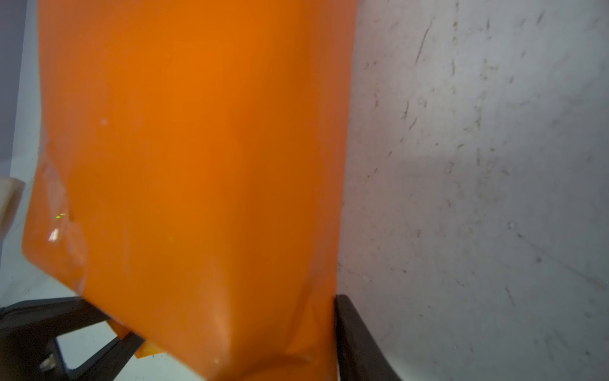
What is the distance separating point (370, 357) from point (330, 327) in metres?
0.026

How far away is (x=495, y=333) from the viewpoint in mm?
88

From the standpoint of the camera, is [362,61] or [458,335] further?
[362,61]

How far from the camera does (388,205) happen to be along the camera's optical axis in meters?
0.109

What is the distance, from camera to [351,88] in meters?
0.120

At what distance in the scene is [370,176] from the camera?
0.371 feet

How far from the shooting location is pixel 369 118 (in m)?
0.115

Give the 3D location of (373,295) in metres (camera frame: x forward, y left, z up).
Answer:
(0.108, -0.037, -0.053)

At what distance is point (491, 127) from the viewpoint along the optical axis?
94 mm

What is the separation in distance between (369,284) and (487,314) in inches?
1.88

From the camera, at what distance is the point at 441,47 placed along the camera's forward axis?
104 millimetres

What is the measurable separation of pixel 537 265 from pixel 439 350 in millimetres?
51

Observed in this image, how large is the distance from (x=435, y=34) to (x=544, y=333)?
128 mm

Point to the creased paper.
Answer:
(197, 165)

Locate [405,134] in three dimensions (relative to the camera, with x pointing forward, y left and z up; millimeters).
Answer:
(108, -52, 23)

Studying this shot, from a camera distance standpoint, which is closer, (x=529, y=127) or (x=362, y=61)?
(x=529, y=127)

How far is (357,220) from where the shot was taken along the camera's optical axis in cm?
11.4

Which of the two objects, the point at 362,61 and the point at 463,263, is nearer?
the point at 463,263
